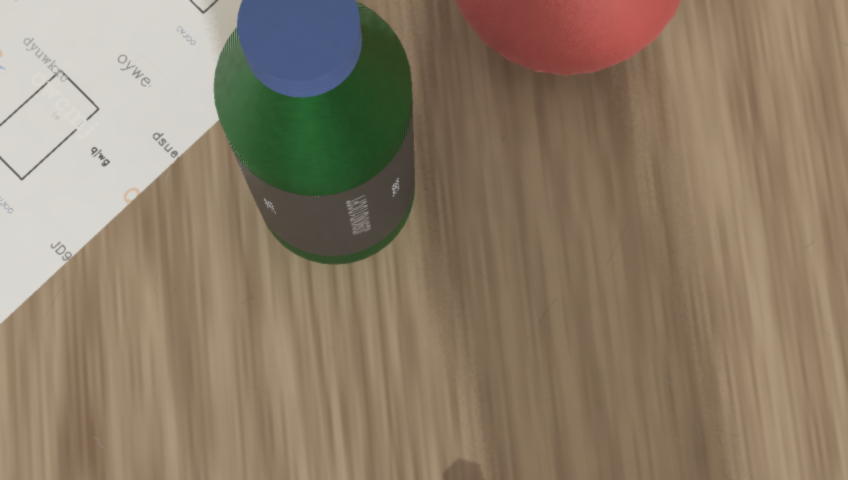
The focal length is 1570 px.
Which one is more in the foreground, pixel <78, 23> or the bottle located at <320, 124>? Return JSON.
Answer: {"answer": "bottle located at <320, 124>"}
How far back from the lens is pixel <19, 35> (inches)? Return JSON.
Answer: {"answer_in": 21.9}
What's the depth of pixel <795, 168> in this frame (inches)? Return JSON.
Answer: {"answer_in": 21.4}
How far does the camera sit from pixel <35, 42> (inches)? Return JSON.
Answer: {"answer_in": 21.8}
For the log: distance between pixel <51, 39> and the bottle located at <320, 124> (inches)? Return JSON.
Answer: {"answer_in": 7.3}
